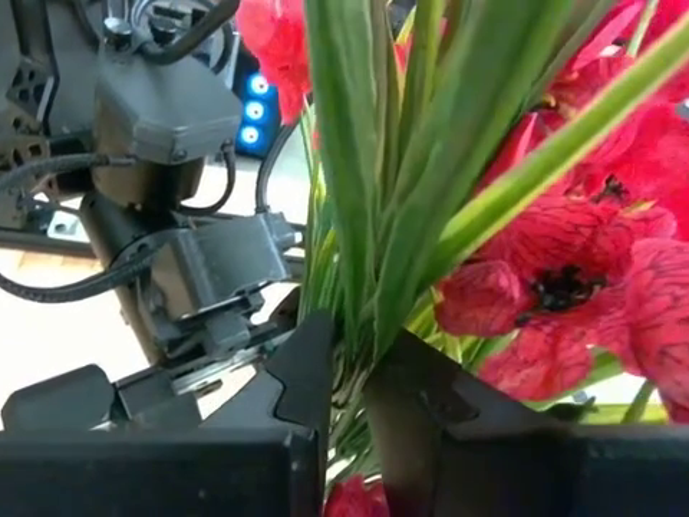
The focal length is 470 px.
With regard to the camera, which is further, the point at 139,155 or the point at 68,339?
the point at 68,339

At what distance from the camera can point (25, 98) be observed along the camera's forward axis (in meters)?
0.25

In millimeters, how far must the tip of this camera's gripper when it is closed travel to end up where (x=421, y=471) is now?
46

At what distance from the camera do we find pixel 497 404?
0.07m

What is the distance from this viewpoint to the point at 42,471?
0.108 feet

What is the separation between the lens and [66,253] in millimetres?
411

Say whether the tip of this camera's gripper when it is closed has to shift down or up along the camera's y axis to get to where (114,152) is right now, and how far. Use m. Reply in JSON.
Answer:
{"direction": "up", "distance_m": 0.066}

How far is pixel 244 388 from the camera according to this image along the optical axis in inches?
2.67

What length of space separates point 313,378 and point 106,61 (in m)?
0.20

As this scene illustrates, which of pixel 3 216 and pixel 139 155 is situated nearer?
pixel 139 155

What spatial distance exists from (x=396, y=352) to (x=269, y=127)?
6.480 ft

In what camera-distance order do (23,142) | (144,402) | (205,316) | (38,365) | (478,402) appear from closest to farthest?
(478,402) < (144,402) < (205,316) < (23,142) < (38,365)

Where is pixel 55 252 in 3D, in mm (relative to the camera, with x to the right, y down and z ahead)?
(-267, -6, 408)

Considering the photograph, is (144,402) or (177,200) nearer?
(144,402)

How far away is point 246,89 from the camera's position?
6.024 ft

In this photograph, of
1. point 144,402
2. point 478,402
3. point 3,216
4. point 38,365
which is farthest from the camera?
point 3,216

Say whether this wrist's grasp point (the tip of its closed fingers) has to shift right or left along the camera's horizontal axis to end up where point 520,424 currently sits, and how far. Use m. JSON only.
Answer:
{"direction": "right", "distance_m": 0.019}

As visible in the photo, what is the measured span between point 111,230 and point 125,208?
0.01 metres

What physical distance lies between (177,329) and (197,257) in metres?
0.04

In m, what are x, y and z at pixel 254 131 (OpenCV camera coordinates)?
(-0.380, -0.536, 1.934)

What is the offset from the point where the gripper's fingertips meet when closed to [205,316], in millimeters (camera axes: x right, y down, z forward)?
(-68, 10, 107)

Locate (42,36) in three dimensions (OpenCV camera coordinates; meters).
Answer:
(-0.160, -0.117, 0.231)

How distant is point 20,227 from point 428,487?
0.45 meters

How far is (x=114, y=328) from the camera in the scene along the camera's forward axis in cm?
37.7

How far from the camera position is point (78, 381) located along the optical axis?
0.18 metres

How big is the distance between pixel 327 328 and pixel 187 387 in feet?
0.49

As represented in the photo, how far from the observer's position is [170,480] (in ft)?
0.11
